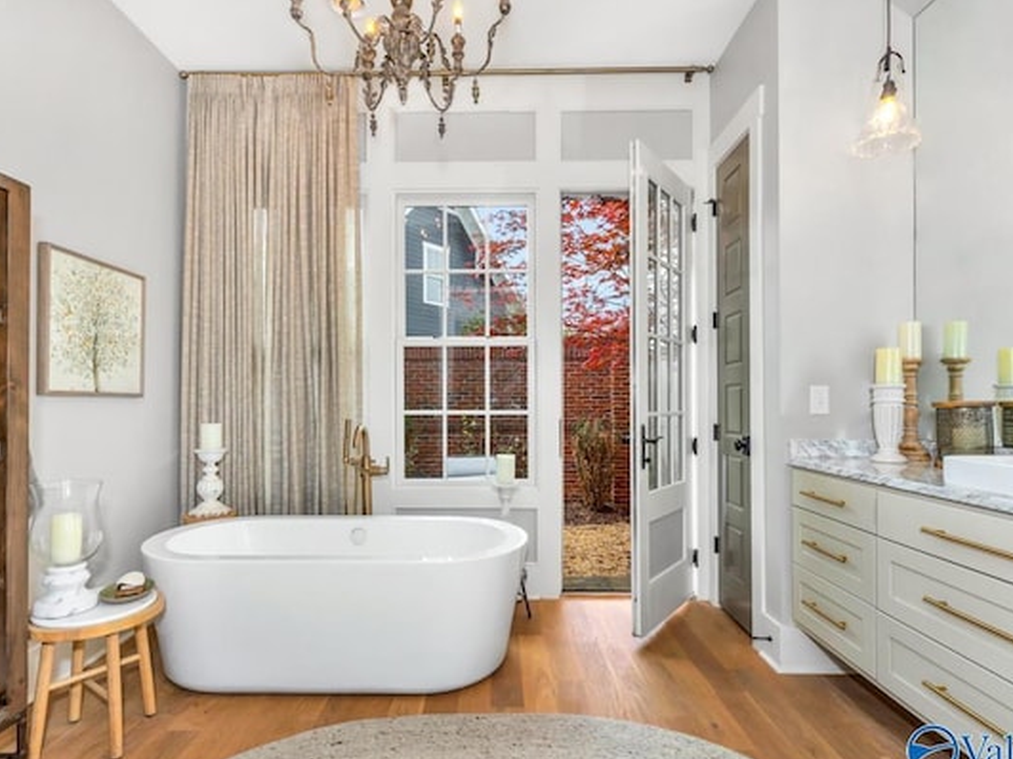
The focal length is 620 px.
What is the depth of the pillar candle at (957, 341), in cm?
232.8
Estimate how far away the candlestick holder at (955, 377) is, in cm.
236.5
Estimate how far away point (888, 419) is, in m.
2.387
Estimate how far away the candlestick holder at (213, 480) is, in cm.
304.5
